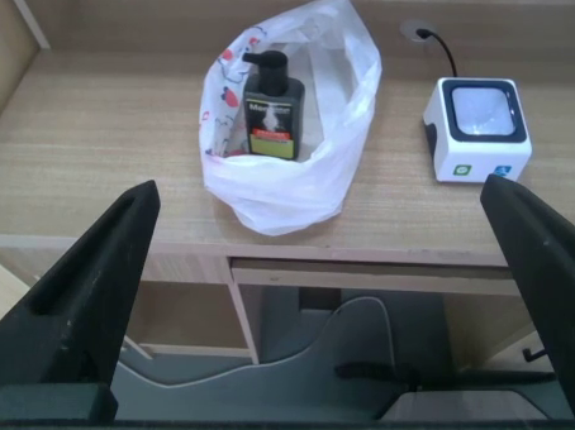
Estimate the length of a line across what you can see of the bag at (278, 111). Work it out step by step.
Actual size ≈ 18.5 cm
Edges: (202, 97), (369, 128)
Size in pixels = √((369 - 202)² + (128 - 97)²) = 170 px
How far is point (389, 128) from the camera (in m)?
0.540
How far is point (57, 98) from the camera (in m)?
0.576
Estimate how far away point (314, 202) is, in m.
0.417
